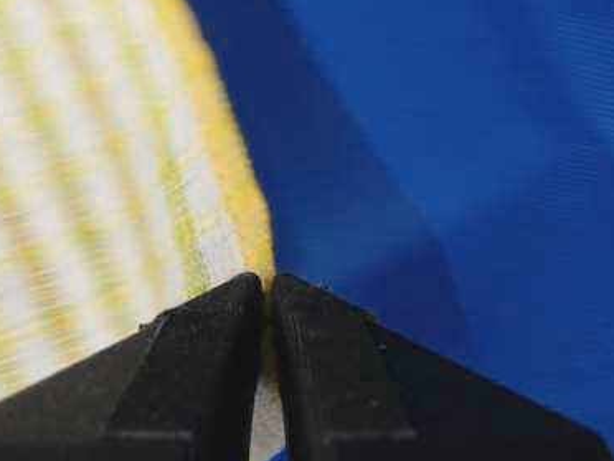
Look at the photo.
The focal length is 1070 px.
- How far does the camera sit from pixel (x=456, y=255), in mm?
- 223 mm
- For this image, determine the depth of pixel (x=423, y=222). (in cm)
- 22.4 cm
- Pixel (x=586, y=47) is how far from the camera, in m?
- 0.235 m
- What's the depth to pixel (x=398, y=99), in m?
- 0.230 m
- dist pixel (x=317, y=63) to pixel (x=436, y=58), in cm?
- 2.6 cm
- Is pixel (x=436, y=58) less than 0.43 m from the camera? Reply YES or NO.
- YES
